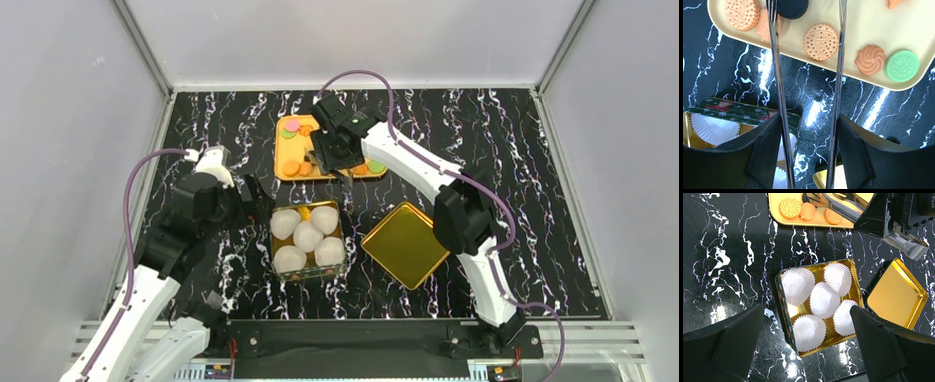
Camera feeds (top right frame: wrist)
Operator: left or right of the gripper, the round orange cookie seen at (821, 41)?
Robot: Hmm, right.
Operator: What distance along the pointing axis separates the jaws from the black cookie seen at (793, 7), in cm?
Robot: It's 11.9 centimetres.
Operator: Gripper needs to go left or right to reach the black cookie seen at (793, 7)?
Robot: Easy: left.
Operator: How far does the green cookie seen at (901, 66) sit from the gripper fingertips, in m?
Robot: That's about 0.155 metres.
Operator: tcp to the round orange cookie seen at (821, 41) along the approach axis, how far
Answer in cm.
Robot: Roughly 10.7 centimetres.
